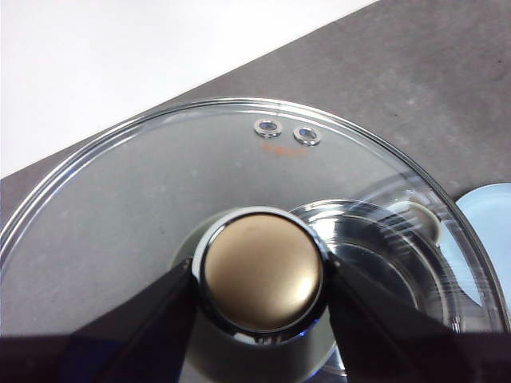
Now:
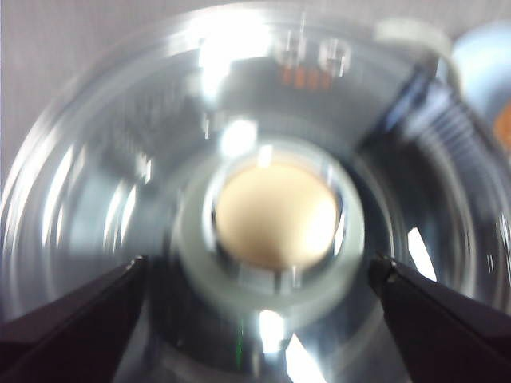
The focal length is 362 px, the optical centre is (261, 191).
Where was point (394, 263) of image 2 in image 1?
on the gripper
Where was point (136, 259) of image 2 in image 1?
on the gripper
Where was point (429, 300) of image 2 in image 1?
on the gripper
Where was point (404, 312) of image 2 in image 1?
on the gripper
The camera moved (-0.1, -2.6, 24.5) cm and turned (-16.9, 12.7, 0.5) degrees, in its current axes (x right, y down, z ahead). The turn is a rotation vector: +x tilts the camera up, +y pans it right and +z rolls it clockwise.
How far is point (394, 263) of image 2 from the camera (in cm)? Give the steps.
In image 1: it moves with the camera, so can't triangulate
Depth ~ 11.9 cm
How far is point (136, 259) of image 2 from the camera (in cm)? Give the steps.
In image 1: it moves with the camera, so can't triangulate
Depth ~ 12.4 cm
